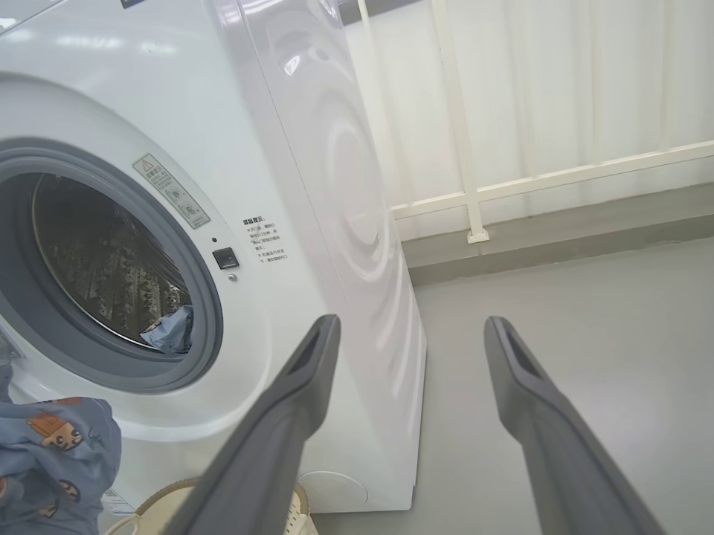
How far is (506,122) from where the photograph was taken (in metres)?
1.119

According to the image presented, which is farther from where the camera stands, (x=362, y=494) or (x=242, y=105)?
(x=362, y=494)

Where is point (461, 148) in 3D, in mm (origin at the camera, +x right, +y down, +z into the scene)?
(326, -371, 1148)

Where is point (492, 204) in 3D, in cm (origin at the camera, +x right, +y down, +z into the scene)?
(47.9, -22.2, 127.2)

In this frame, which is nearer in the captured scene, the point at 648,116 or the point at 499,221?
the point at 648,116

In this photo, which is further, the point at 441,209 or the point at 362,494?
the point at 441,209

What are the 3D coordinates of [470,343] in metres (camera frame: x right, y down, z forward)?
(0.277, 0.187, 0.862)

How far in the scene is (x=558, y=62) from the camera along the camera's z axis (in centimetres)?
102.2

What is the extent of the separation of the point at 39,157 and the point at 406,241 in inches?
43.13

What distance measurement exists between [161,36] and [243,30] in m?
0.062

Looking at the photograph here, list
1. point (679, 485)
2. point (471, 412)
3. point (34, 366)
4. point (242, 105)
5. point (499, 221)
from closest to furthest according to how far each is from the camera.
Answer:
point (242, 105) → point (679, 485) → point (34, 366) → point (471, 412) → point (499, 221)

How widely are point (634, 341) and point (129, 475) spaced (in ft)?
3.203

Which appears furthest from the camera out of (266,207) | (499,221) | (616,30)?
(499,221)

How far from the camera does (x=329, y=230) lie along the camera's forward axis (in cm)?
42.7

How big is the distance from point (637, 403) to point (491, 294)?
20.11 inches

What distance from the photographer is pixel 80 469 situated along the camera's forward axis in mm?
366

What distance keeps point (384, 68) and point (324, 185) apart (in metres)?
0.860

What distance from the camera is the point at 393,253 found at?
716 mm

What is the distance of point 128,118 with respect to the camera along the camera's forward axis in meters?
0.346

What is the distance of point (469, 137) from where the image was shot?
3.801ft

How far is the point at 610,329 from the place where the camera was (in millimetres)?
741

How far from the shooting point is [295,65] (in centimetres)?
41.6

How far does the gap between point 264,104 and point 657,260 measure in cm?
107.8
